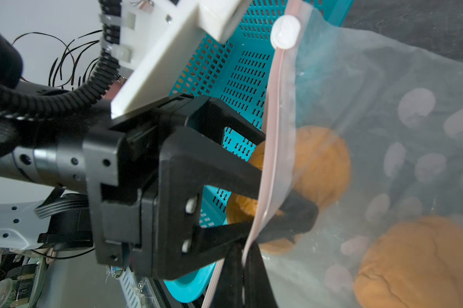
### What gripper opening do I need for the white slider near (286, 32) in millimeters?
14

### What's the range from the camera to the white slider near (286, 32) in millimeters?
99

